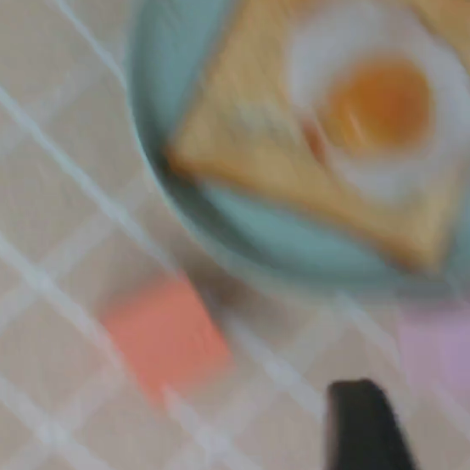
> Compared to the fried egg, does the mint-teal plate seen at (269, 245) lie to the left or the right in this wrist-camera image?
left
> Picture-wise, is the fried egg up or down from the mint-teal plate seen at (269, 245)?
up
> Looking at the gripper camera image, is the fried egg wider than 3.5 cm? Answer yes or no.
yes
